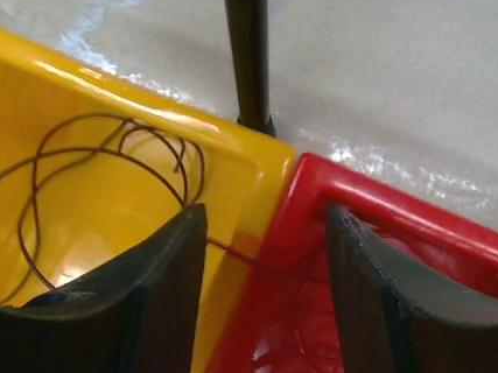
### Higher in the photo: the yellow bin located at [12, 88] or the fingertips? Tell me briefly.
The yellow bin located at [12, 88] is higher in the photo.

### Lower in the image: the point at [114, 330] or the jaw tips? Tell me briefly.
The point at [114, 330] is lower in the image.

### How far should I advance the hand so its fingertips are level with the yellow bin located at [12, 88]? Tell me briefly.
Still 3.8 centimetres.

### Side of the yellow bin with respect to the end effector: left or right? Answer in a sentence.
It's left for the yellow bin.

